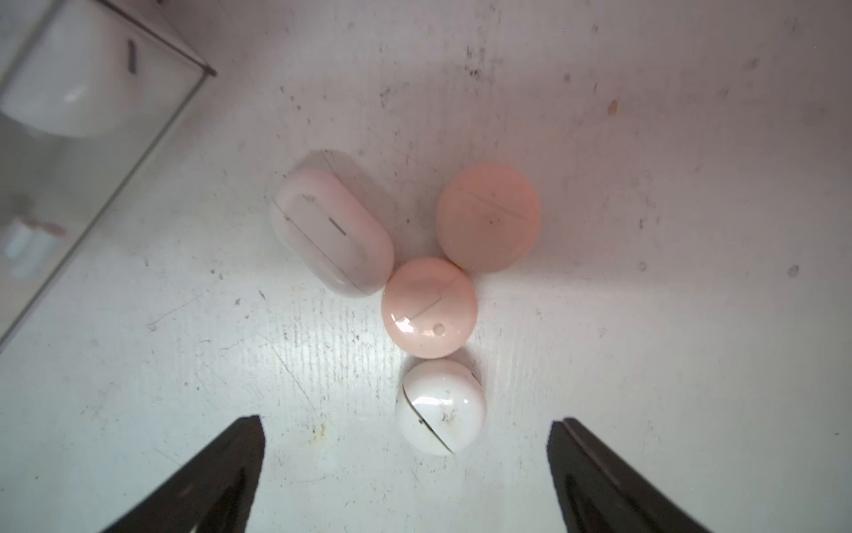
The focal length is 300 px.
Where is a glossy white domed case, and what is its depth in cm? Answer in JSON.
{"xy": [443, 407], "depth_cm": 15.5}
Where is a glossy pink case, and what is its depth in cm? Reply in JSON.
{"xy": [429, 308], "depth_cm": 14.5}
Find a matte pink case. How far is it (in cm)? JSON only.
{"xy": [489, 217], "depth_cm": 13.6}
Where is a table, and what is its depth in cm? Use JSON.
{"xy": [645, 324], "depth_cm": 16.4}
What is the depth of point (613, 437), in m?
0.177
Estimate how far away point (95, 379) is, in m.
0.181
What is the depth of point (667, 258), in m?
0.157
